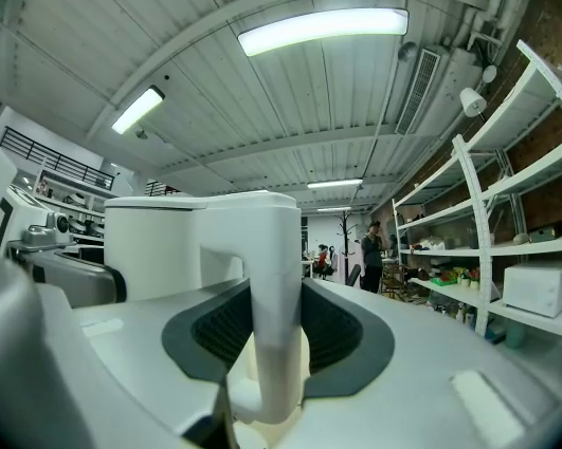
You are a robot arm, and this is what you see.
| the point at (x=406, y=287) depth estimate | 2.39 m |
| the point at (x=295, y=90) camera distance | 1.53 m |
| the point at (x=308, y=231) ↔ the point at (x=342, y=256) distance | 2.58 m |
| farther target (the point at (x=382, y=162), the point at (x=215, y=64)) | the point at (x=382, y=162) |
